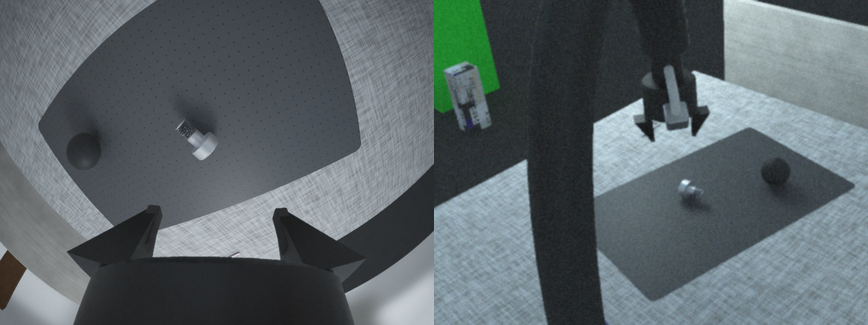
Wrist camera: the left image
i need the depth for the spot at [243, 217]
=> 271mm.
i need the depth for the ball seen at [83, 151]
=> 177mm.
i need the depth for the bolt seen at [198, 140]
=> 188mm.
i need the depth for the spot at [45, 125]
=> 204mm.
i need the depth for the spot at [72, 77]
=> 172mm.
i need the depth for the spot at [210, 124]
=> 203mm.
